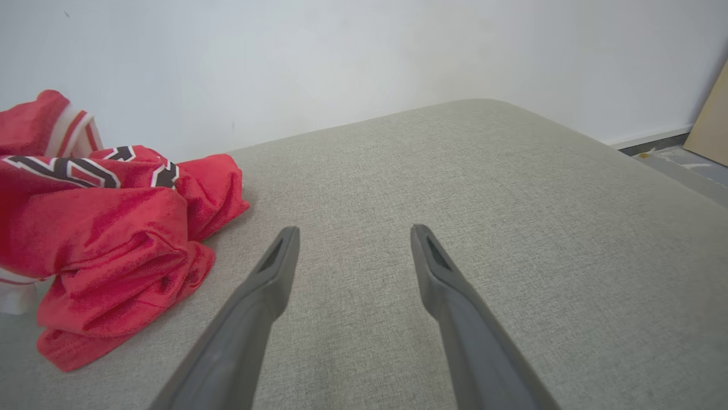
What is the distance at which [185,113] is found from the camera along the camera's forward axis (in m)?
0.54

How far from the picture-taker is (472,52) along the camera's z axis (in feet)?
1.91

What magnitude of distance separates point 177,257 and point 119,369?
7.6 cm

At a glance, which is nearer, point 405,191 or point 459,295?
point 459,295

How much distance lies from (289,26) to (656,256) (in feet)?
1.92

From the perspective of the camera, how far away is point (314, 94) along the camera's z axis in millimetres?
570

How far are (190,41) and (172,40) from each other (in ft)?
0.10

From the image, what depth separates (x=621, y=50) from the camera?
645mm

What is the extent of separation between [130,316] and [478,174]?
0.30 m

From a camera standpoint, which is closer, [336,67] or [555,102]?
[336,67]

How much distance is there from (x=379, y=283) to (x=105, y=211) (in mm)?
177

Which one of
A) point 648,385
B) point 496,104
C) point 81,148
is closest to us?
point 648,385

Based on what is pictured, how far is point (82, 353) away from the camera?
0.17 meters

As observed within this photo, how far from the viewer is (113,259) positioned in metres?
0.17

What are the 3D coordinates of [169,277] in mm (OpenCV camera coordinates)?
(-132, 50, 188)

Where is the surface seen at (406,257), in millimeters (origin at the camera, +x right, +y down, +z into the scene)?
(32, 40, 205)

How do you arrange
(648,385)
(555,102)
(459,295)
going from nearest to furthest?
(459,295) → (648,385) → (555,102)

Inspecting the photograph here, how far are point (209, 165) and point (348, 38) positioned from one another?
411 mm

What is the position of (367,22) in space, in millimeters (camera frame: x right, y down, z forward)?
(9, -341, 519)

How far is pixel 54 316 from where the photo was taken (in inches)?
6.31

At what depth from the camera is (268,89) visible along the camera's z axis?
1.800ft

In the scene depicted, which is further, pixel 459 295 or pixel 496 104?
pixel 496 104

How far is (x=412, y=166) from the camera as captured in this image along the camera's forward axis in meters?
0.30
